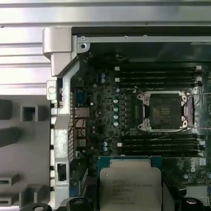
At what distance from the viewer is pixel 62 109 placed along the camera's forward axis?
0.268 m

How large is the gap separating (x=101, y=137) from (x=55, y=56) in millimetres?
192

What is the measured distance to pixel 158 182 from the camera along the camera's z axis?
14.8cm

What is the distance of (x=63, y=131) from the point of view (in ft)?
0.822

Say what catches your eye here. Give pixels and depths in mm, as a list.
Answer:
- silvery-grey cpu [130,194]: 149 mm

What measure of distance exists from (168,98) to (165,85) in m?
0.025

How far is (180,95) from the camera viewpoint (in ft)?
1.296

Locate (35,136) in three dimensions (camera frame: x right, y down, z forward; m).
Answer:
(-0.132, 0.060, 0.419)

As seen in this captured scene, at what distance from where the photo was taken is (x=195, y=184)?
1.284 ft

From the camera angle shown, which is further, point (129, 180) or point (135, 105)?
point (135, 105)

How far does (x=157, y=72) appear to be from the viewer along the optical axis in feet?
1.305

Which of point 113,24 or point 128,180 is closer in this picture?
point 128,180

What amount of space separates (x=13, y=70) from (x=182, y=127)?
340 mm

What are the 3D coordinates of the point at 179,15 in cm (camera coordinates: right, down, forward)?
(14.8, -17.9, 42.1)

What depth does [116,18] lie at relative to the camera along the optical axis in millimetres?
424

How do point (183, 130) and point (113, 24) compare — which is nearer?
point (183, 130)

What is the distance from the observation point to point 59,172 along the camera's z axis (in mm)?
251

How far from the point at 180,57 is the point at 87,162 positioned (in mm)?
249
